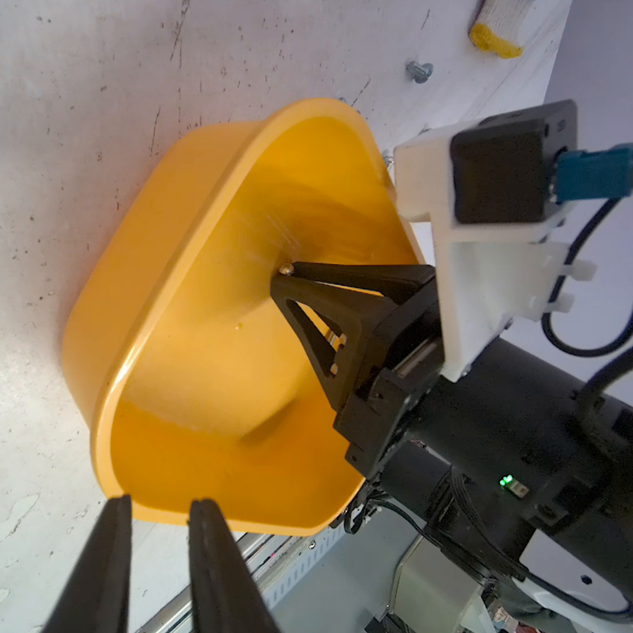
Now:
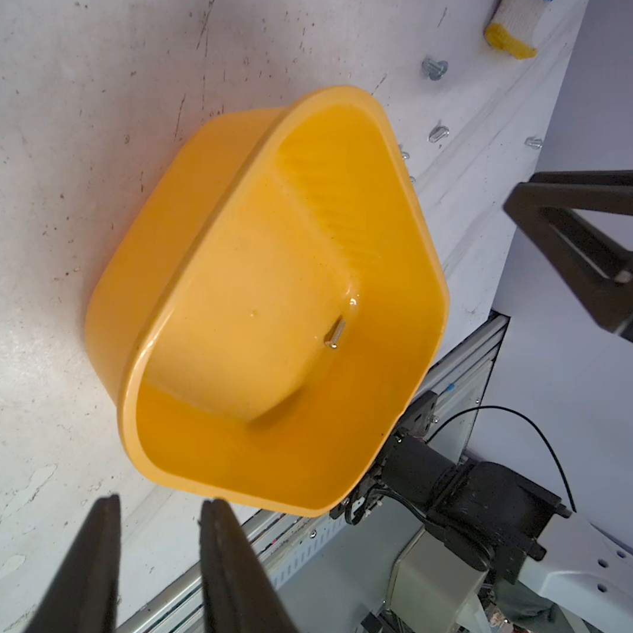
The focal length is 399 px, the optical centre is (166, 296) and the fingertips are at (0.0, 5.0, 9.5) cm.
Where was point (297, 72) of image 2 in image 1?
[277, 80]
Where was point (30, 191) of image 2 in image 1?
out of view
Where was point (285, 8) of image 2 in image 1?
[263, 15]
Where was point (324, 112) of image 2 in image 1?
[301, 125]
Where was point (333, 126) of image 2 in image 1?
[311, 138]
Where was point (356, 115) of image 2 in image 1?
[335, 127]
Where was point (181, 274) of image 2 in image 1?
[152, 302]
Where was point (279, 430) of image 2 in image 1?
[271, 445]
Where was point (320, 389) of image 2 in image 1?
[311, 401]
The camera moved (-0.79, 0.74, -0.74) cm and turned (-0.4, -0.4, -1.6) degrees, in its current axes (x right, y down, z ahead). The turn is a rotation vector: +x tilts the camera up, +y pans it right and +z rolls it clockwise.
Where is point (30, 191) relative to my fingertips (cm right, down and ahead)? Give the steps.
Same point in image 1: out of view, so can't triangulate
Depth by eye ≈ 15.7 cm
Right of the camera ≈ -5.3 cm
Down from the camera ≈ -3.9 cm
From the fingertips = (right, down, depth) − fingertips = (-5.3, -3.9, 15.7) − (0.0, 5.0, 9.5) = (-5.3, -8.9, 6.2) cm
Is that point where the fingertips would close? no
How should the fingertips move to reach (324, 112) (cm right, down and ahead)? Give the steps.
Same point in image 1: (301, 125)
Lens distortion: small
Corrected for the turn = (301, 125) rotated by (0.4, 0.4, 1.6) degrees = (309, 125)
Parallax in x = 309 − 324 = -15 px
Pixels from centre = 309 − 166 = 143 px
Depth = (focal length × move right − pixels from centre × move ahead) ÷ parallax = (399 × (-0.79) − 143 × (-0.74)) ÷ (-15) = (-315.21 − (-105.82)) ÷ (-15) = -209.39 ÷ (-15) = 14.0 cm
Right of the camera ≈ 5.5 cm
Down from the camera ≈ -6.0 cm
From the fingertips = (right, down, depth) − fingertips = (5.5, -6.0, 14.0) − (0.0, 5.0, 9.5) = (5.5, -11.0, 4.5) cm
Is that point where the fingertips would close? no
